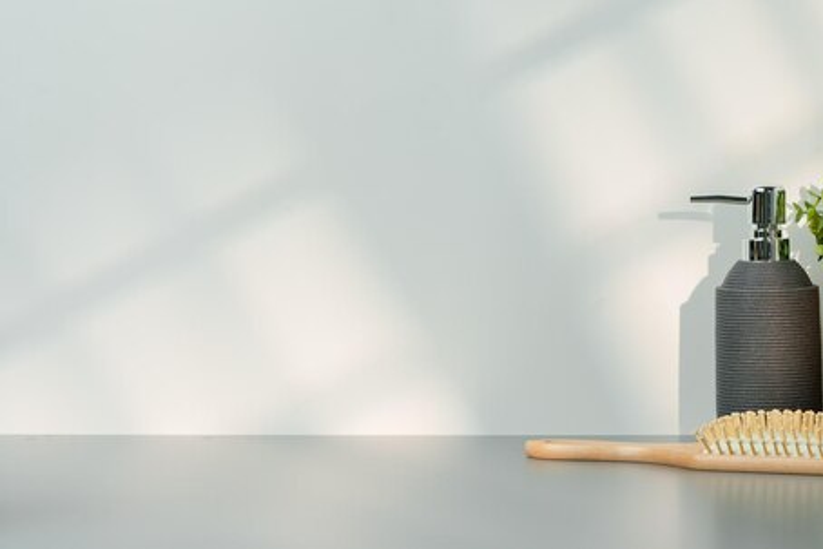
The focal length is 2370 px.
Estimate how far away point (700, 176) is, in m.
1.817
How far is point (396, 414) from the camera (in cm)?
182.3
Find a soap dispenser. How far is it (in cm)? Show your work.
Location: (767, 317)
Edges: (760, 187), (771, 408)
Span in pixels = sqrt((771 - 760)^2 + (408 - 187)^2) = 221 px
Physical span ≈ 15.8 cm
Distance from the camera = focal length * physical span / span in pixels = 2370 * 15.8 / 221 = 169.4 cm
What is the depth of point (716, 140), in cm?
181.7
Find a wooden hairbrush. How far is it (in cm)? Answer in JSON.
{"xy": [745, 446], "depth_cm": 162.3}
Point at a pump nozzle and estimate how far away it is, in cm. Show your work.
Location: (762, 221)
Edges: (740, 196), (789, 256)
Span in pixels = sqrt((789 - 740)^2 + (256 - 196)^2) = 77 px
Physical span ≈ 5.6 cm
Distance from the camera = focal length * physical span / span in pixels = 2370 * 5.6 / 77 = 172.4 cm
